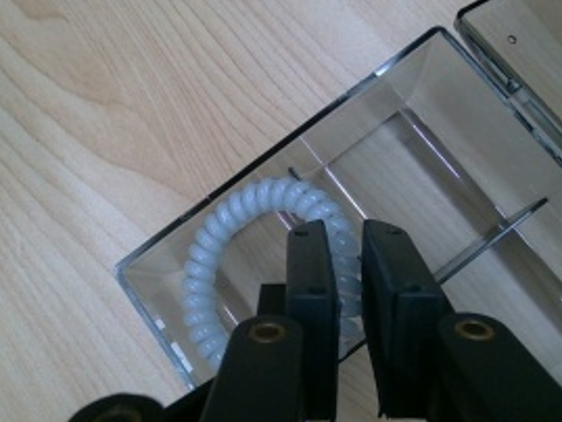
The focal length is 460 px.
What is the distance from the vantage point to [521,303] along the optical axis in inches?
6.27

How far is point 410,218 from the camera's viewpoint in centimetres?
17.0

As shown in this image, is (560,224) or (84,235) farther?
(84,235)

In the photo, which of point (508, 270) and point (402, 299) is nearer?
point (402, 299)

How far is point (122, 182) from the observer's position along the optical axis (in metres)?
0.189

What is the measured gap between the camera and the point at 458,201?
16.9 cm

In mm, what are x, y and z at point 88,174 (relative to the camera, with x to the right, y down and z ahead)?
(-79, -15, 191)

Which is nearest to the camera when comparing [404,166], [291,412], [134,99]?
[291,412]

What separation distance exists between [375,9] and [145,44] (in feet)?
0.322

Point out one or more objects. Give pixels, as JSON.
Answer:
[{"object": "thin clear divider", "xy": [492, 235]}, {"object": "pale spiral coil ring", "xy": [214, 243]}]

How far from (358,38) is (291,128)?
0.047 metres

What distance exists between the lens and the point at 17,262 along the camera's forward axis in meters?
0.188

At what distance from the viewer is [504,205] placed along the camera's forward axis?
0.166 metres

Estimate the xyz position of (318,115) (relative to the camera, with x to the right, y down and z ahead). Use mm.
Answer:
(11, -28, 136)

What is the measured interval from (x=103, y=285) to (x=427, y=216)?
129 millimetres

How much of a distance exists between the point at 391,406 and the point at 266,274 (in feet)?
0.331

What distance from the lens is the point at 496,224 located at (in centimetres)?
16.5

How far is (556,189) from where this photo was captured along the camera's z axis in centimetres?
13.7
